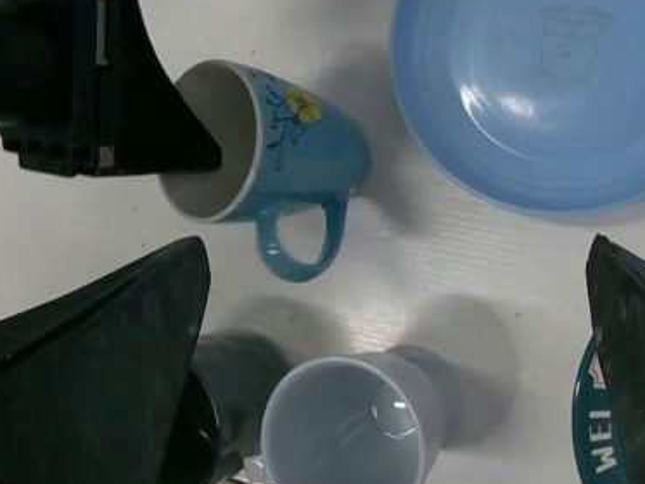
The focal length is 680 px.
**Estimate the camera's range to the spot at [263, 38]. Reply in plain English.**
Looks like 0.460 meters.

**How far does the spot at [561, 317] lie from the point of view of this shot? Reply in plain English.**
0.373 meters or so.

**In terms of depth, which comes first from the camera: the spot at [199, 33] or the spot at [571, 151]? Reply in plain English.**
The spot at [571, 151] is closer to the camera.

**Out of the spot at [121, 403] and the spot at [45, 87], which one is the farther away? Reply in plain English.**
It's the spot at [45, 87].

**Next, the distance between the spot at [332, 433] and the spot at [45, 87]. Reply in plain English.**
approx 0.221 meters

**How distant is the spot at [121, 403] from the spot at [571, 151]? Reply in plain English.**
It comes to 0.307 meters.

**Estimate, in the real 3D scene, the distance from the spot at [199, 33] to the spot at [263, 38]. Reply in plain English.**
roughly 0.054 meters

